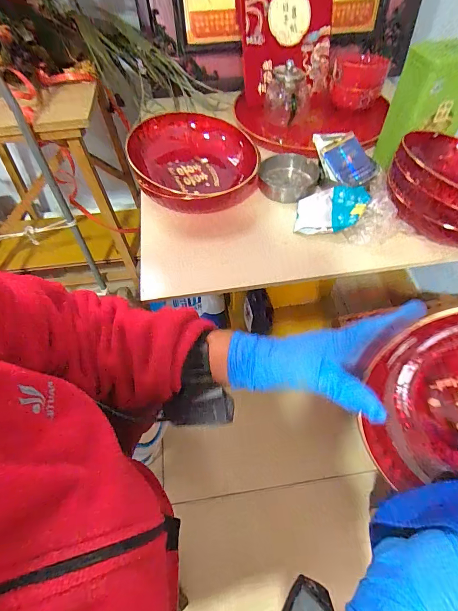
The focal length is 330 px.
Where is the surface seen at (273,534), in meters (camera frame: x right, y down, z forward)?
(0.098, 0.506, 0.735)

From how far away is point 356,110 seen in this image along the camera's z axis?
69.5cm

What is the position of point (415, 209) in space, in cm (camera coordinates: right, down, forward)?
(25.5, -13.1, 45.4)

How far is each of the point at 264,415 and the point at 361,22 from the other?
3.099 feet

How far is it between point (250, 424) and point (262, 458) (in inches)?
3.40

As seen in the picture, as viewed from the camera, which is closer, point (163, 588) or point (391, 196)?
point (163, 588)

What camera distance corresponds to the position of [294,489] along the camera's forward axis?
776mm

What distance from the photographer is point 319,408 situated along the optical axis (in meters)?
0.879

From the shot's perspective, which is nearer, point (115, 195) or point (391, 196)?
point (391, 196)

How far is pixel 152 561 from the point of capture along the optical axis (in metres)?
0.243

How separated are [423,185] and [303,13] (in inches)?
20.33

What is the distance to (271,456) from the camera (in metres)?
0.830

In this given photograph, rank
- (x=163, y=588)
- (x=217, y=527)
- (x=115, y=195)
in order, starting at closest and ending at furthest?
1. (x=163, y=588)
2. (x=217, y=527)
3. (x=115, y=195)

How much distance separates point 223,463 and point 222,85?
0.895 meters

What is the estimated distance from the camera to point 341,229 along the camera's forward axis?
485mm

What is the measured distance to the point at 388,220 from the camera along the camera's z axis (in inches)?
18.64

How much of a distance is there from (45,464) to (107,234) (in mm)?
815

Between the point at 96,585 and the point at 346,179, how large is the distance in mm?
576

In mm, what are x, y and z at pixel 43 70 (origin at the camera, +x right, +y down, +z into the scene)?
(-377, -477, 675)

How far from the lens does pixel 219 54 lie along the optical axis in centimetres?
73.4

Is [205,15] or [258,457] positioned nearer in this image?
[205,15]

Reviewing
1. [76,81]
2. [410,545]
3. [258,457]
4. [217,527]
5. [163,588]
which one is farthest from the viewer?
[258,457]

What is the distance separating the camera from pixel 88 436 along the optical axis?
266 mm
